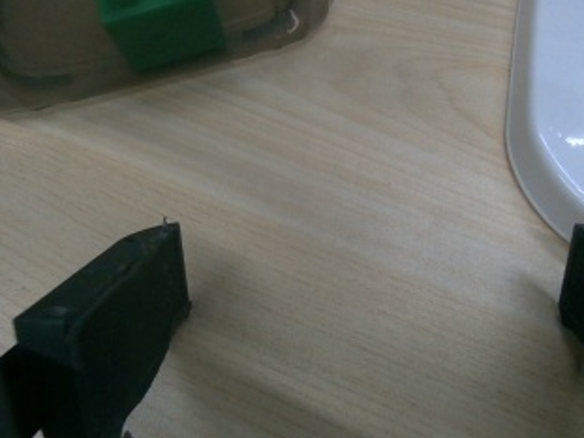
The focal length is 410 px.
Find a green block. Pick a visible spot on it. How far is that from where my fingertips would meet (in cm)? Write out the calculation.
Where the fingertips would meet: pixel (369, 236), depth: about 11.2 cm
Green block: pixel (162, 23), depth: about 11.4 cm
Forward = object depth - fingertip depth = 11.4 - 11.2 = 0.2 cm
Right of the fingertips: about -5.8 cm
Down from the fingertips: about -6.0 cm
Total distance = sqrt(forward^2 + right^2 + down^2) = sqrt(0.2^2 + (-5.8)^2 + (-6.0)^2) = 8.3 cm
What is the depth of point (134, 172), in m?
0.116
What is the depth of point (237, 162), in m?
0.117
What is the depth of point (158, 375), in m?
0.090
